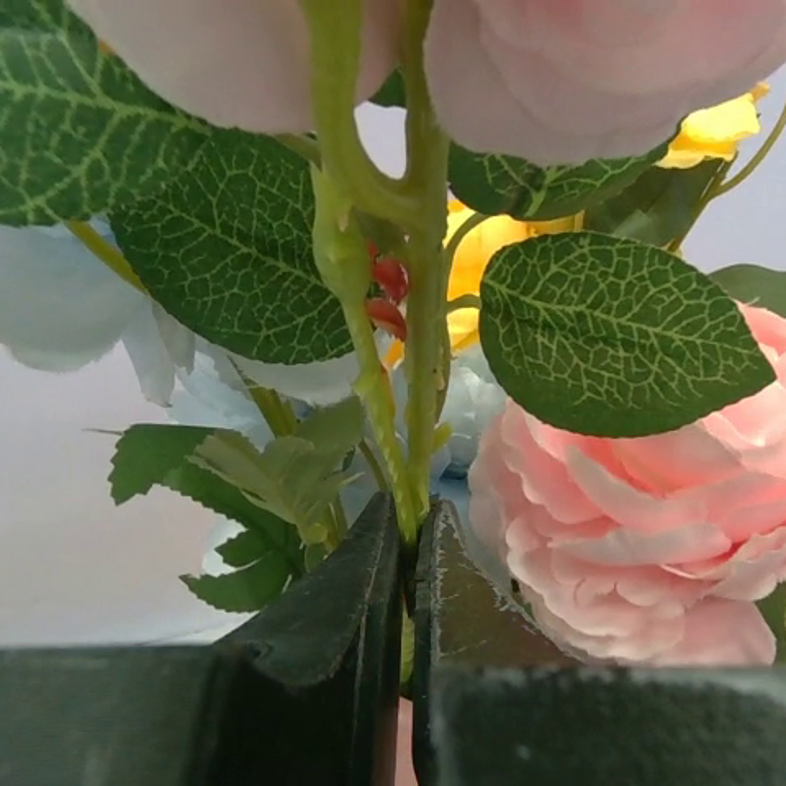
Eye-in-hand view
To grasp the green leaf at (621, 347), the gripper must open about 3.9 cm.
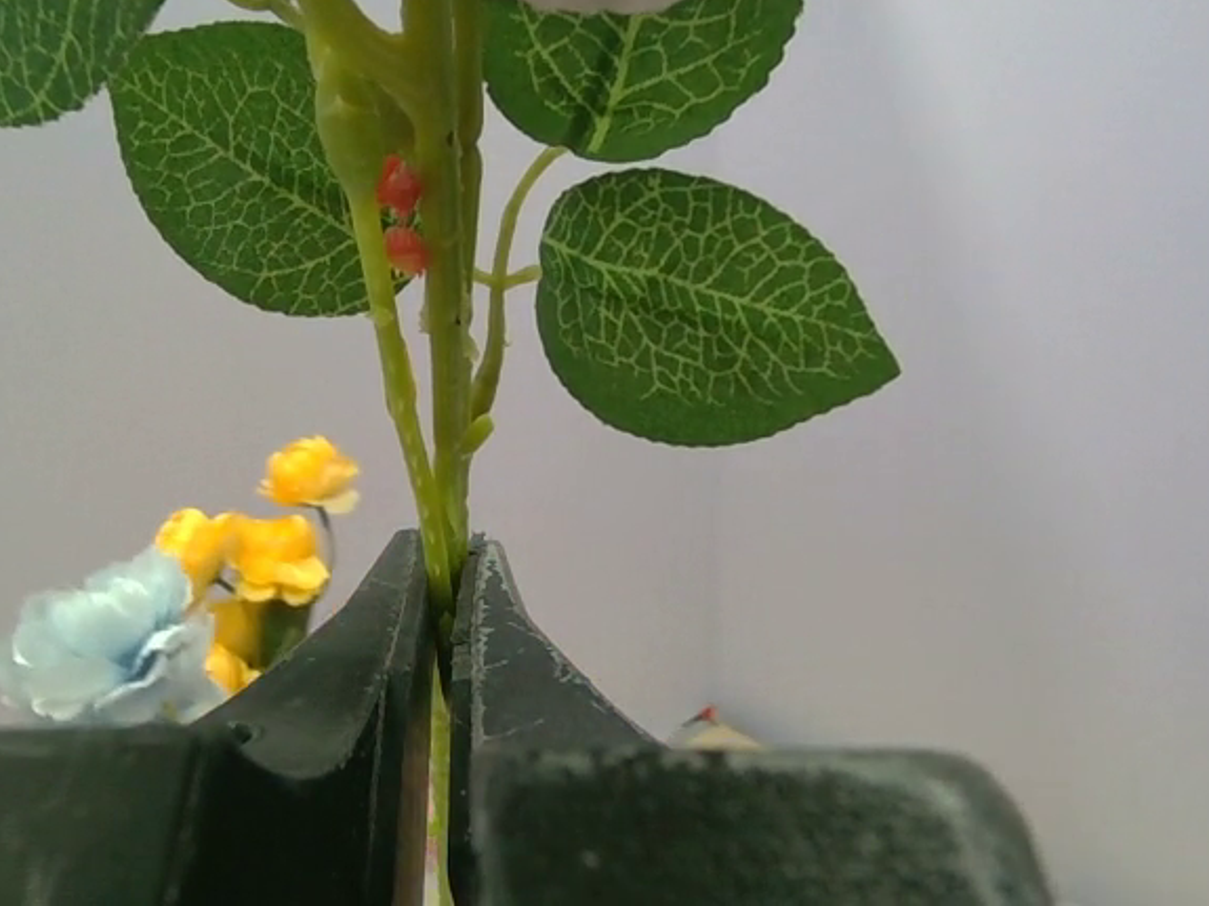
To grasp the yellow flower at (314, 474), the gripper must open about 4.9 cm.
